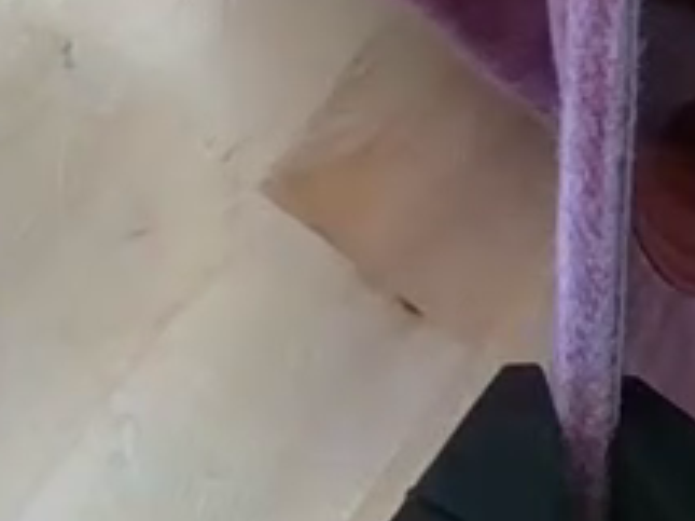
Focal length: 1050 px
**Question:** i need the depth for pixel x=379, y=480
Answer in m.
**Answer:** 0.170 meters

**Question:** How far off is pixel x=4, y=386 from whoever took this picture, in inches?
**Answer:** 6.0 inches

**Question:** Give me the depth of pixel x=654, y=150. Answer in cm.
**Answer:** 14.6 centimeters

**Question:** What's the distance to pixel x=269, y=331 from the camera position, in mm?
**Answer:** 161 millimeters

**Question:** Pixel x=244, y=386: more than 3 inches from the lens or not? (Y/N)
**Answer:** Y

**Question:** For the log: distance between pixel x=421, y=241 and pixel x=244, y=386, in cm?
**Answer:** 3.5 centimeters

